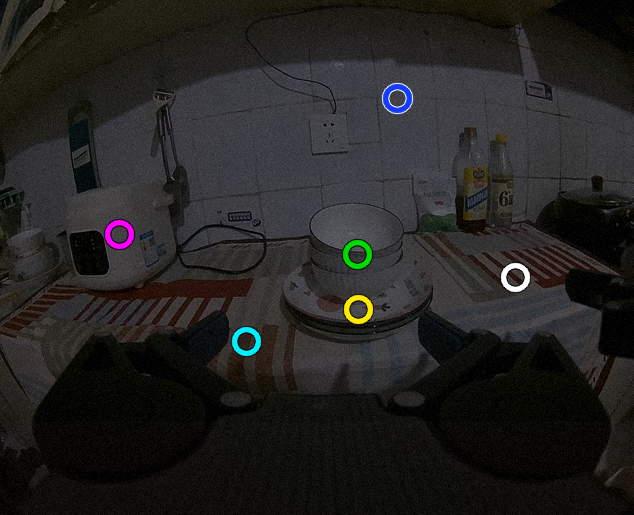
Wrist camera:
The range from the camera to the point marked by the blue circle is 62 centimeters.
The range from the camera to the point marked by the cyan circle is 35 centimeters.
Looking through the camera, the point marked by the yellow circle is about 37 centimeters away.
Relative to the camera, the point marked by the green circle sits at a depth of 32 centimeters.
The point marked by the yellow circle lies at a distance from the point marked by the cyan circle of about 15 centimeters.
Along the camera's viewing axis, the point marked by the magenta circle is 46 centimeters out.
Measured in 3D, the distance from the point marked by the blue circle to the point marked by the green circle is 49 centimeters.
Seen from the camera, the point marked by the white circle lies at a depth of 42 centimeters.
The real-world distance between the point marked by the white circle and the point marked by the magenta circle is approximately 71 centimeters.
